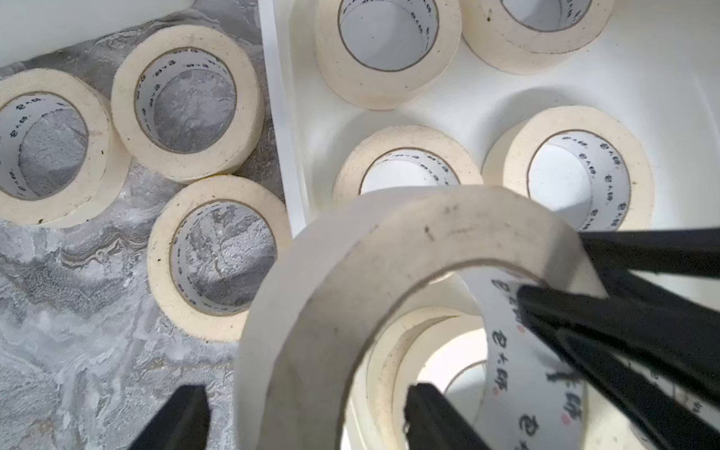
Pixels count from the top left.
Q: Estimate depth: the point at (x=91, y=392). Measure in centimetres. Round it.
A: Roughly 28 cm
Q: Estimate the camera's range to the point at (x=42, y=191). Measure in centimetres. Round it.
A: Roughly 28 cm
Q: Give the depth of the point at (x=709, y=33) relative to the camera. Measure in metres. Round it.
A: Roughly 0.30 m
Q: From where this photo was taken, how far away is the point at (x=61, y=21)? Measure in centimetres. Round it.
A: Roughly 25 cm
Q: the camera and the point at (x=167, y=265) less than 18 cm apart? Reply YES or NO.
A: NO
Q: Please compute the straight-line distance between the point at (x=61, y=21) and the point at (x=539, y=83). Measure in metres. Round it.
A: Roughly 0.40 m
